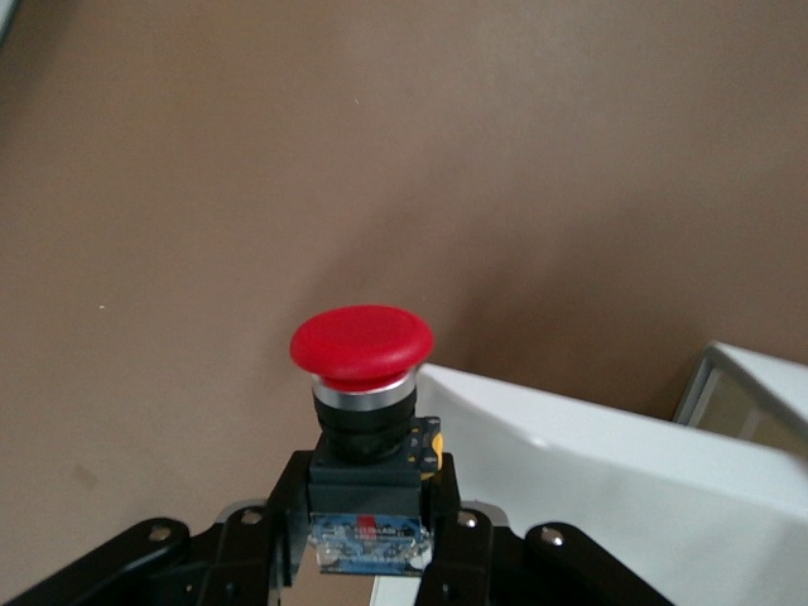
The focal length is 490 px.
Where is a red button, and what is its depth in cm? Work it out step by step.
Location: (360, 347)
Opposite edges: (291, 348), (431, 348)
Size in pixels = 431 − 291 = 140 px
True size ≈ 3.9 cm
Depth = focal length × true size / size in pixels = 490 × 3.9 / 140 = 13.7 cm
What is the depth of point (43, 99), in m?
0.432
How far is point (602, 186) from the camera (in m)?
0.362
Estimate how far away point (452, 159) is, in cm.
37.8
